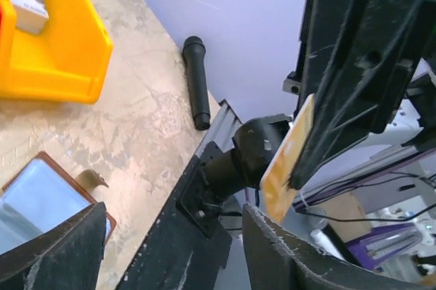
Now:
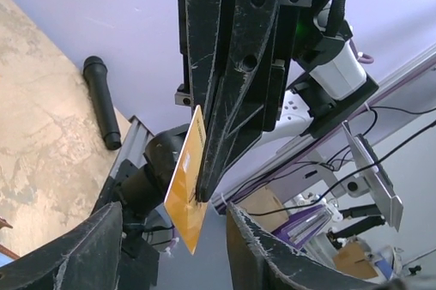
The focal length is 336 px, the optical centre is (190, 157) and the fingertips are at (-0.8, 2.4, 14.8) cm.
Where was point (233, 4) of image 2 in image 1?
out of view
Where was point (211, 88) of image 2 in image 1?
[326, 80]
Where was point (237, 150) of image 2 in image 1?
[339, 146]
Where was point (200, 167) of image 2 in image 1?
[299, 155]
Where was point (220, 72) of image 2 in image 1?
[339, 65]
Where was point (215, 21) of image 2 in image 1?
[344, 12]
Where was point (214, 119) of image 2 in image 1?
[323, 111]
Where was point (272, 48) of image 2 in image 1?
[401, 46]
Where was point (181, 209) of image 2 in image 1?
[275, 190]
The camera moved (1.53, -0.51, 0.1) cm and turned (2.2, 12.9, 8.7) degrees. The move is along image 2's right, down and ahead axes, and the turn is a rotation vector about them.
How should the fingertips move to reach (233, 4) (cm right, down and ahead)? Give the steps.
Same point in image 1: out of view, so can't triangulate
Depth: about 18.7 cm
Right of the camera = (x - centre x) * depth / focal length = (233 - 190) * 18.7 / 336 = 2.4 cm
Down from the camera = (y - centre y) * depth / focal length = (4 - 157) * 18.7 / 336 = -8.5 cm
Offset = (right, down, depth) - fingertips = (2.4, -8.5, 18.7) - (-0.8, 2.4, 14.8) = (3.2, -10.9, 3.9) cm
Between the fingers? no
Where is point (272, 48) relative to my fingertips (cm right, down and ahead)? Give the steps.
Same point in image 1: (401, 46)
Lens distortion: too large to triangulate
Depth: about 19.7 cm
Right of the camera = (x - centre x) * depth / focal length = (272 - 190) * 19.7 / 336 = 4.8 cm
Down from the camera = (y - centre y) * depth / focal length = (48 - 157) * 19.7 / 336 = -6.4 cm
Offset = (right, down, depth) - fingertips = (4.8, -6.4, 19.7) - (-0.8, 2.4, 14.8) = (5.6, -8.8, 4.9) cm
Between the fingers? no
